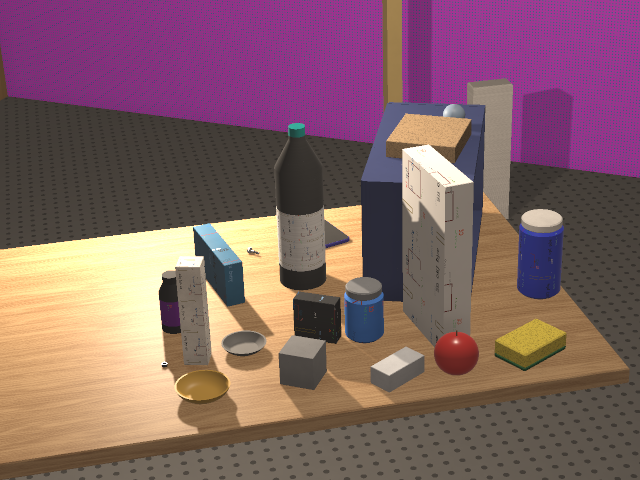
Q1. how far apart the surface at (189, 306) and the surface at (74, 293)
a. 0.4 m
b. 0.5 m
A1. a. 0.4 m

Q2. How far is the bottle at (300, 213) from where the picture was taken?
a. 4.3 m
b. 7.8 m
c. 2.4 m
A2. c. 2.4 m

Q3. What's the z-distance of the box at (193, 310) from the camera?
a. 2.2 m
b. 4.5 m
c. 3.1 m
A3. a. 2.2 m

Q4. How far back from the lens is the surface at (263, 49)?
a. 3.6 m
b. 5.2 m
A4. b. 5.2 m

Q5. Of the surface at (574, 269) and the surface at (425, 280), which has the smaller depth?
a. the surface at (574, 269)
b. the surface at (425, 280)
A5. b. the surface at (425, 280)

